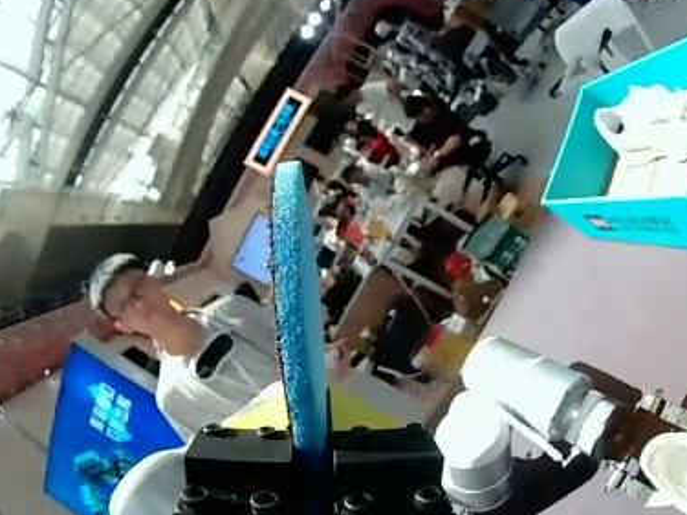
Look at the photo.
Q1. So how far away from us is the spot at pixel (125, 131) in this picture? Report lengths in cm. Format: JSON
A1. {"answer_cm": 499.7}

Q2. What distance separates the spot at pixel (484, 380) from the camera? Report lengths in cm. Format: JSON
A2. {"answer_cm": 50.9}

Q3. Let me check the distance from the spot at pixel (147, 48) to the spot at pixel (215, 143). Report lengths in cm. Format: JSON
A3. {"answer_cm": 233.2}

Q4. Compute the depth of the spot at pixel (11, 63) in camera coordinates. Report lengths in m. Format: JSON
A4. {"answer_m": 2.659}

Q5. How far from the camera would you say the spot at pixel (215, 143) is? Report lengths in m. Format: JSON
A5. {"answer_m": 6.619}

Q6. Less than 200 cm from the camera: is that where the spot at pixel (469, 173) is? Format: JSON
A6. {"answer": false}

